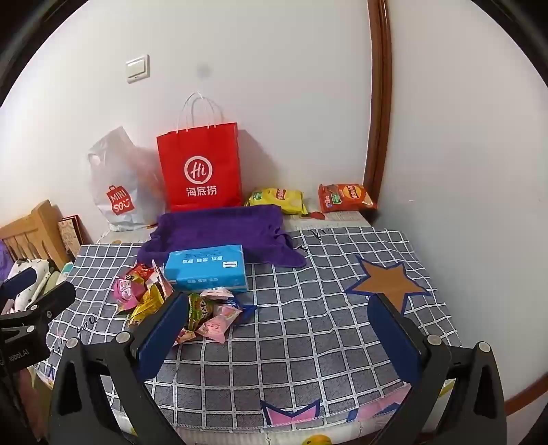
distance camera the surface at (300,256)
The range from the camera to the surface at (300,256) is 0.458 meters.
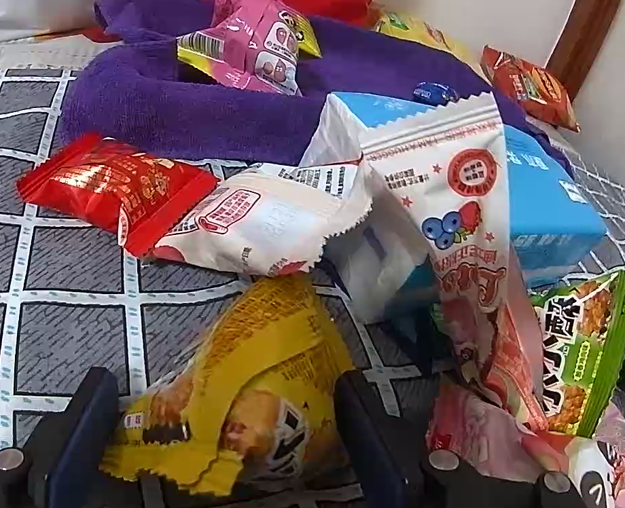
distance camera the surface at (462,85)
The range from the camera to the surface at (462,85) is 0.388 meters.
